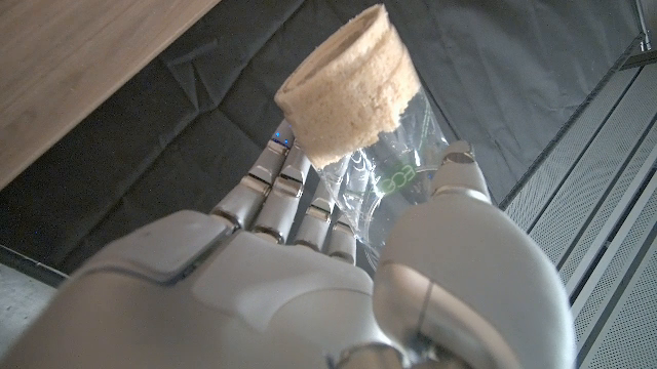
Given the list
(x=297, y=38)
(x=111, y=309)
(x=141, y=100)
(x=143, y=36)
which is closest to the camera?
(x=111, y=309)

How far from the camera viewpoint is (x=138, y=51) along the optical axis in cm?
34.2

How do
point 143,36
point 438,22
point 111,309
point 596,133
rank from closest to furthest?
point 111,309 → point 143,36 → point 438,22 → point 596,133

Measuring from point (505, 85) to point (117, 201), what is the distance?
1004 mm

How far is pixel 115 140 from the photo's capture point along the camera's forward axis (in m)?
0.400

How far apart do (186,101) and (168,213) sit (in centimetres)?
20.2

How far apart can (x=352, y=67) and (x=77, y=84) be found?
1.362 ft

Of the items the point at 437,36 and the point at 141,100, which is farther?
the point at 437,36

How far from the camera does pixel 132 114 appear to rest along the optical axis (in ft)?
1.316

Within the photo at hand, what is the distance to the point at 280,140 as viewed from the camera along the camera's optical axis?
0.425 feet

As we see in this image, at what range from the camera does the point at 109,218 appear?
0.419 metres

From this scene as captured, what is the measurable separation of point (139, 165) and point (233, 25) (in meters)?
0.297

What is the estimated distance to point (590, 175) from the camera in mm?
1406

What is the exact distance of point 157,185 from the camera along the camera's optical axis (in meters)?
0.434

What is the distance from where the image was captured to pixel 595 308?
3.405 feet

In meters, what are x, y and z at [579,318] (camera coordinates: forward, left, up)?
(1.043, -1.128, -0.532)

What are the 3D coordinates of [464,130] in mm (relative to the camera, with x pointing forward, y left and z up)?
(649, -375, 163)

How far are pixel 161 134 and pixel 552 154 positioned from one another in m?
1.168

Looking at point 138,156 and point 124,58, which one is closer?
point 124,58

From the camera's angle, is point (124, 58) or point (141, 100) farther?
point (141, 100)

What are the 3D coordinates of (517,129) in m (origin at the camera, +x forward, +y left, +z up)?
(0.734, -0.596, 0.187)

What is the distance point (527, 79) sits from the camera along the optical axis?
0.711 meters

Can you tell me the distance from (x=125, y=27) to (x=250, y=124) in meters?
0.212
